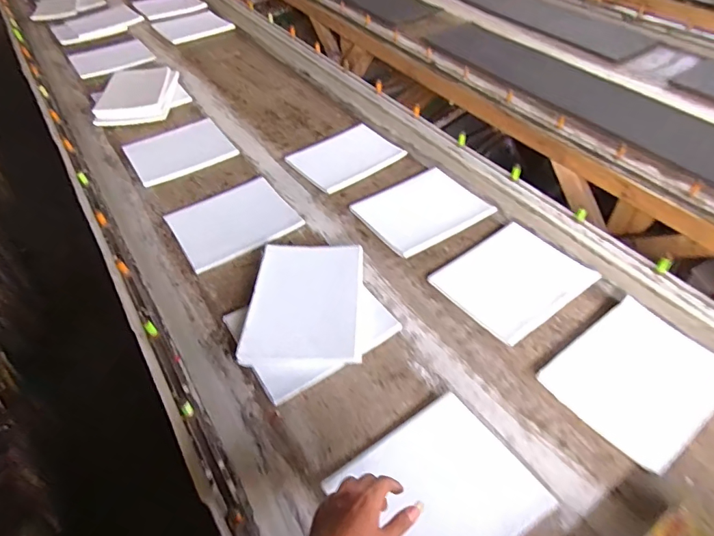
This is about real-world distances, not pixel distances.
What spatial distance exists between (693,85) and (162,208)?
5.398ft

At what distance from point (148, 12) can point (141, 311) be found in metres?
1.539

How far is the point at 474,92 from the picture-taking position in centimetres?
150.2

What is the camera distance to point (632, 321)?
0.803 m

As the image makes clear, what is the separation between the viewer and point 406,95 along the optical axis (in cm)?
206.2

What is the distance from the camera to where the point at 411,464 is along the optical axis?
0.651 metres

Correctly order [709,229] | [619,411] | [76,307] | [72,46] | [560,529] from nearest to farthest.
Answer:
[560,529], [619,411], [709,229], [72,46], [76,307]

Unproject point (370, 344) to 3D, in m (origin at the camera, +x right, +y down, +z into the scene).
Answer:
(0.024, 0.141, 0.799)

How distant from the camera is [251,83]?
57.16 inches

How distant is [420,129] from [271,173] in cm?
44.8

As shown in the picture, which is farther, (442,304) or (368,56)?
(368,56)

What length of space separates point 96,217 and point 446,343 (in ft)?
2.720

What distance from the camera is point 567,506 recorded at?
2.048 ft

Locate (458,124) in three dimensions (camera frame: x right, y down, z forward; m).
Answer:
(0.449, -0.637, 1.933)

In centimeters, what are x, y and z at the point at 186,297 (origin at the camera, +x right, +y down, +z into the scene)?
(-34.9, 6.0, 89.5)

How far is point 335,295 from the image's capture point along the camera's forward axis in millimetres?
837

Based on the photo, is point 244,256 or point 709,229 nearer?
point 244,256

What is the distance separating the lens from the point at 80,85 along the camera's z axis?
56.03 inches

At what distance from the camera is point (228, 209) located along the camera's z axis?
1040 millimetres

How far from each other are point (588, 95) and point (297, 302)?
56.00 inches

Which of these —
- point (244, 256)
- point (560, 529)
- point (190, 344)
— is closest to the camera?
point (560, 529)

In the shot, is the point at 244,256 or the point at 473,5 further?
the point at 473,5

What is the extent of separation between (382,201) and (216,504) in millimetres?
717
